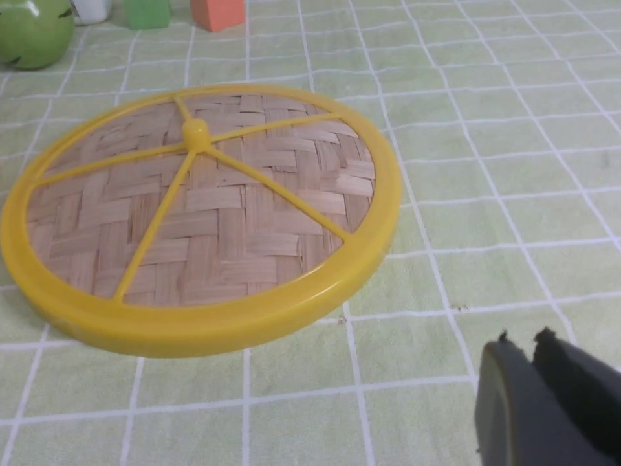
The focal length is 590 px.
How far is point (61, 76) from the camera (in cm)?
49.4
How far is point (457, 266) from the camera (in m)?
0.304
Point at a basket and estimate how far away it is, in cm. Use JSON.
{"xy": [200, 219], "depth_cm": 29.8}
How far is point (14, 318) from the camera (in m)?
0.300
